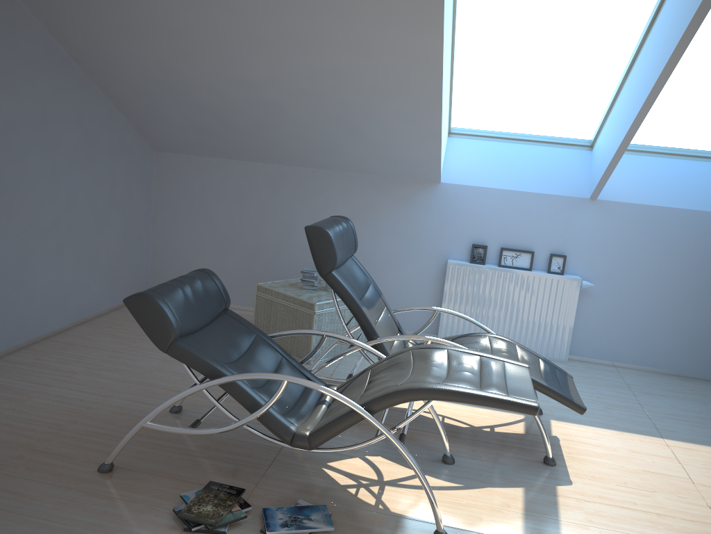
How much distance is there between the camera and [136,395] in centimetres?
407

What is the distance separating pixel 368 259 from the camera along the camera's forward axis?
5.98 metres

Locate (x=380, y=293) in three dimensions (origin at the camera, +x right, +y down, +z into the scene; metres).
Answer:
(0.18, 0.19, 4.41)

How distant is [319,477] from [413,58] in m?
2.67

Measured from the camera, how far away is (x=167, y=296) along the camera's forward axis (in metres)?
3.09

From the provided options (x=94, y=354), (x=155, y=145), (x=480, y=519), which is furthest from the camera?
(x=155, y=145)

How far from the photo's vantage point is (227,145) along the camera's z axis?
5.79 meters

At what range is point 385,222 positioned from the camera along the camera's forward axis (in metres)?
5.88

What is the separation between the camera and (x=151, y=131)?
5779mm

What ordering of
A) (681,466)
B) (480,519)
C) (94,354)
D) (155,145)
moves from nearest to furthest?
(480,519) < (681,466) < (94,354) < (155,145)

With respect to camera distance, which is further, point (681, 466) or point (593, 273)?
point (593, 273)

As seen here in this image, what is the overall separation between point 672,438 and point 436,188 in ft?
9.23

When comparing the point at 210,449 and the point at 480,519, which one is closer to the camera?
the point at 480,519

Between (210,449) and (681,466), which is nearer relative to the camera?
(210,449)

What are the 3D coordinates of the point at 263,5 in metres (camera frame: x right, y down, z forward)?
(-0.57, -1.62, 3.81)

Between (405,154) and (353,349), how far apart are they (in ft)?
7.12

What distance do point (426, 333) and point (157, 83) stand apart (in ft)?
10.8

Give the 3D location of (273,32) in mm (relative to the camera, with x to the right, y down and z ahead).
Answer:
(-541, -1541, 4050)

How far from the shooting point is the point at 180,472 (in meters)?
3.20

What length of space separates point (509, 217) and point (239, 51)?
9.20 ft

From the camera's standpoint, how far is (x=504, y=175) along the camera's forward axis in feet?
18.6

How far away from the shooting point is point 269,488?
10.3 feet

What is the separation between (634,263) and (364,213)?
2.49m
